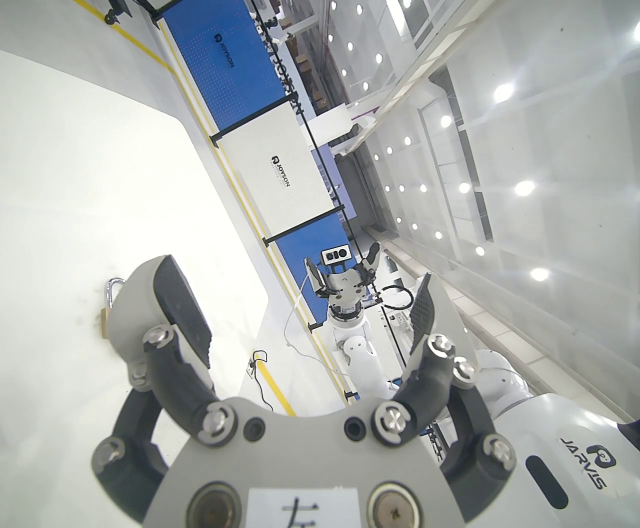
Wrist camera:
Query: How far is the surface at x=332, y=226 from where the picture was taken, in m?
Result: 2.98 m from the camera.
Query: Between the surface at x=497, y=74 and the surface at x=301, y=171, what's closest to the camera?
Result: Closer: the surface at x=301, y=171
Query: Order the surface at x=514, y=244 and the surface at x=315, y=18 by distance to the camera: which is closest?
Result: The surface at x=514, y=244 is the nearer one.
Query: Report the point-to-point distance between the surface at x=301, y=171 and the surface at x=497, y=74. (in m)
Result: Approximately 4.00 m.
